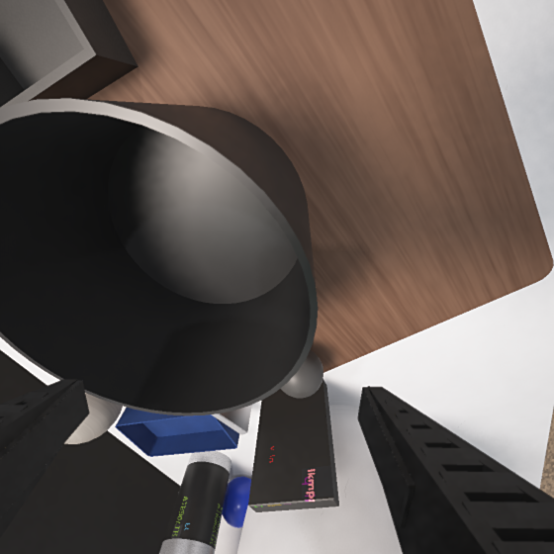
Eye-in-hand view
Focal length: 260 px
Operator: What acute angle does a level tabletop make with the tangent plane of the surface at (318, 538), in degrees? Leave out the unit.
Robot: 86
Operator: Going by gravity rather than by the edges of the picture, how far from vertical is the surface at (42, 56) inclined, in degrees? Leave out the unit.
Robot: 90
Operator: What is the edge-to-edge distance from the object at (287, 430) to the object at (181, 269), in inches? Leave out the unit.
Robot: 4.6
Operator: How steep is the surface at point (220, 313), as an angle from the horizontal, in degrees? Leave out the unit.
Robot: 90
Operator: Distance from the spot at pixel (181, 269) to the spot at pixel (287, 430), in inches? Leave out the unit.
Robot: 6.7
